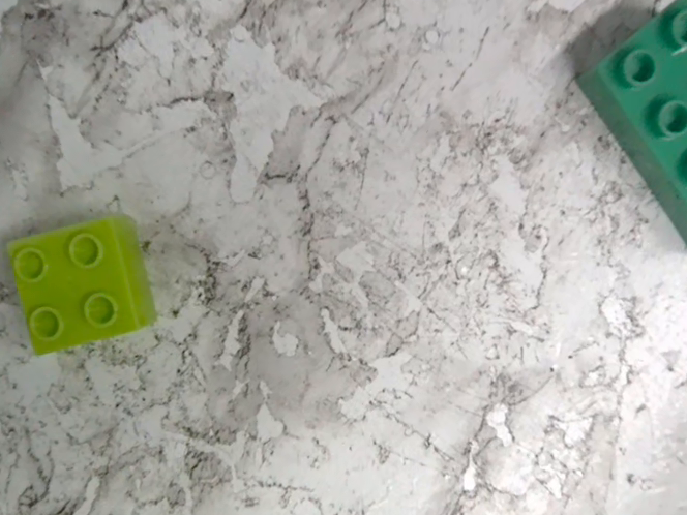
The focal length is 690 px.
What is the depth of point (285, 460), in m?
0.215
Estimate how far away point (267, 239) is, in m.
0.210
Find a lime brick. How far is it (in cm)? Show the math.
Position in the image: (80, 270)
Endpoints: (20, 300), (143, 267)
Apparent size = sqrt((143 - 20)^2 + (300 - 267)^2) = 127 px
Actual size: about 3.4 cm
Distance = focal length * actual size / apparent size = 690 * 3.4 / 127 = 18.5 cm
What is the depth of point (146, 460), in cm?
21.6
